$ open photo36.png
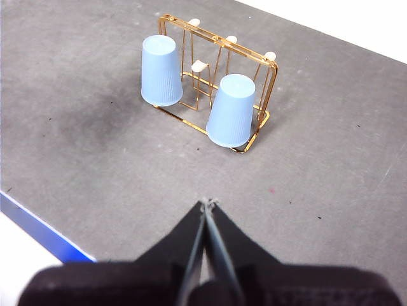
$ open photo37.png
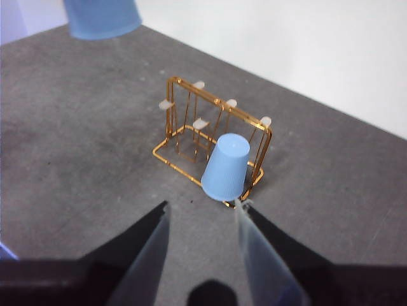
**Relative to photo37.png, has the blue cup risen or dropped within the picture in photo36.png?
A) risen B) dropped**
A) risen

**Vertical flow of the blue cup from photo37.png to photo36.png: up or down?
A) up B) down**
A) up

